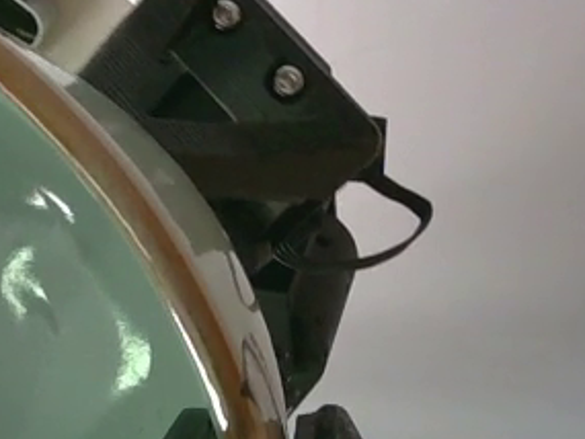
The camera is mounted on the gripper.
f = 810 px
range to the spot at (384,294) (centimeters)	74.8
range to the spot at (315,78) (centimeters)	18.4
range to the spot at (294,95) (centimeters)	18.3
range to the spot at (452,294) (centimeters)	73.0
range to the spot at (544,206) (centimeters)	67.0
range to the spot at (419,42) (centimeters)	63.6
